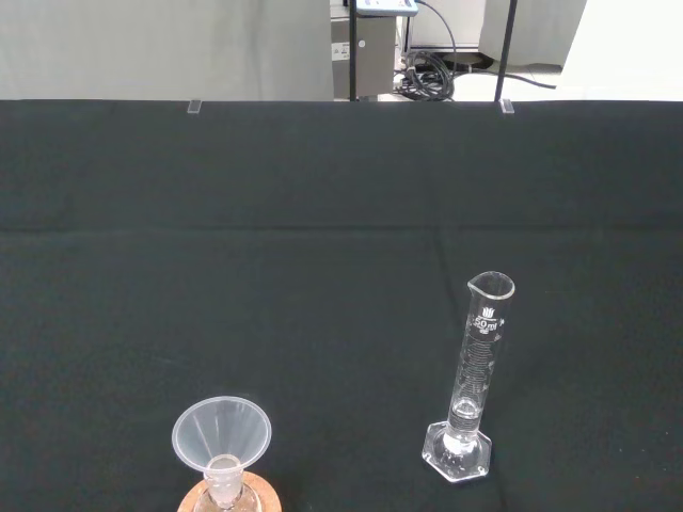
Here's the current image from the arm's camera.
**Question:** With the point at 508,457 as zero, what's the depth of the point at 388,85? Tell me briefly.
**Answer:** Estimated 1778 mm.

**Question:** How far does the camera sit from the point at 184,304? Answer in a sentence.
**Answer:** I'd say 695 mm.

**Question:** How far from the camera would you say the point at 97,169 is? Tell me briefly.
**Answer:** About 890 mm.

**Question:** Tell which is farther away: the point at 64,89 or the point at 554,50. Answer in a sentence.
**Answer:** That would be the point at 554,50.

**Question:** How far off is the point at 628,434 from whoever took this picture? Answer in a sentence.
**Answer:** Its depth is about 583 mm.

